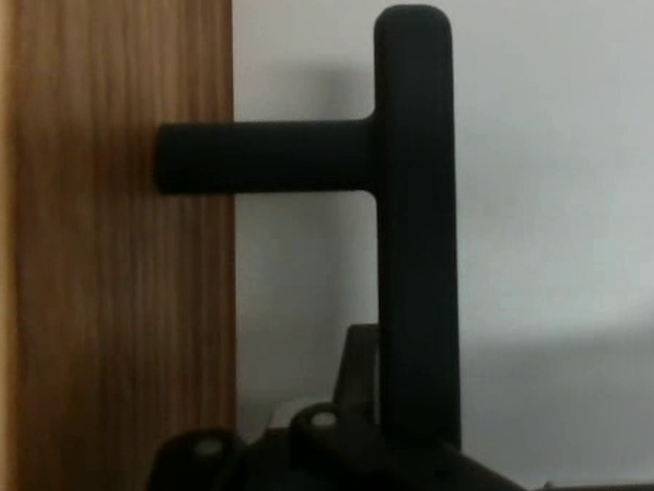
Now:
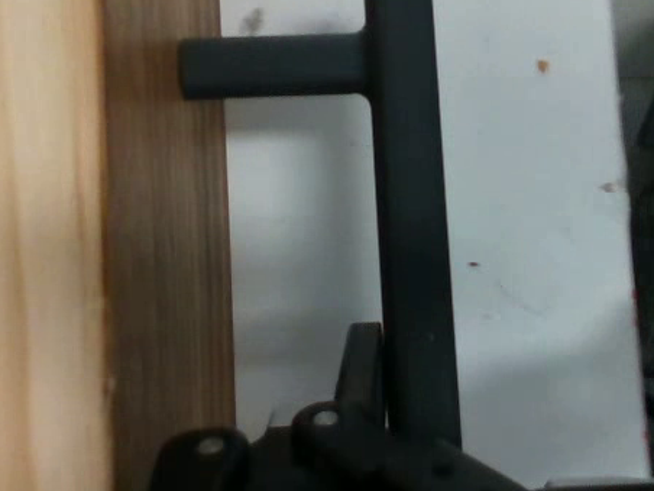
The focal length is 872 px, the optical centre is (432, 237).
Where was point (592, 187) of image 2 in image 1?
out of view
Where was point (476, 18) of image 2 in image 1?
out of view
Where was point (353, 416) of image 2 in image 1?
on the gripper
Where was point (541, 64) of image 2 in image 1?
out of view
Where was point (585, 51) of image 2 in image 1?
out of view
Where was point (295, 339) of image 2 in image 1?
out of view
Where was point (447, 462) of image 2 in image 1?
on the gripper
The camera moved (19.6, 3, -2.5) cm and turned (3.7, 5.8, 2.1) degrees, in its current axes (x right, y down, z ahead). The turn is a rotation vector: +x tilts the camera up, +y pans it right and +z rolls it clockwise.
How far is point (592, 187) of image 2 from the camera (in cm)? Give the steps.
Match in image 1: out of view, so can't triangulate
Depth ≈ 24.0 cm
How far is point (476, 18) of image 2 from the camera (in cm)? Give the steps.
Match in image 1: out of view, so can't triangulate
Depth ≈ 24.6 cm
